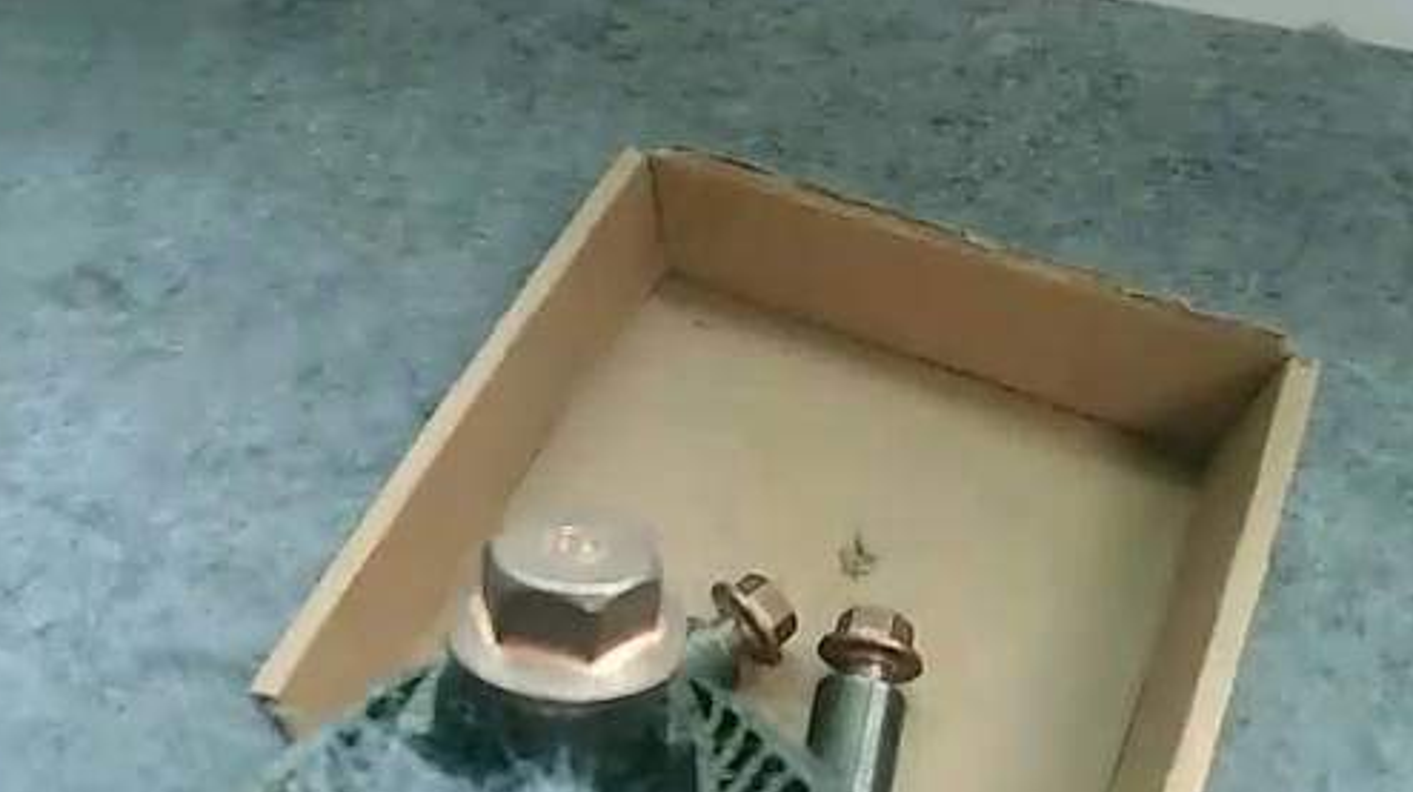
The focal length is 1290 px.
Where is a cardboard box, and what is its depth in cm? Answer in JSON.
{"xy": [859, 404], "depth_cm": 30.5}
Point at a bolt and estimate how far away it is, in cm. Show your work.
Position in the image: (870, 636)
Edge pixels: (833, 632), (916, 653)
Apparent size = sqrt((916 - 833)^2 + (653 - 632)^2) = 86 px
Actual size ≈ 1.6 cm
Distance from the camera = focal length * actual size / apparent size = 1290 * 1.6 / 86 = 24.0 cm
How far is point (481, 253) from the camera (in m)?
0.34
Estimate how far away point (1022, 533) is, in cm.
28.3
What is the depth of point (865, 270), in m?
0.30
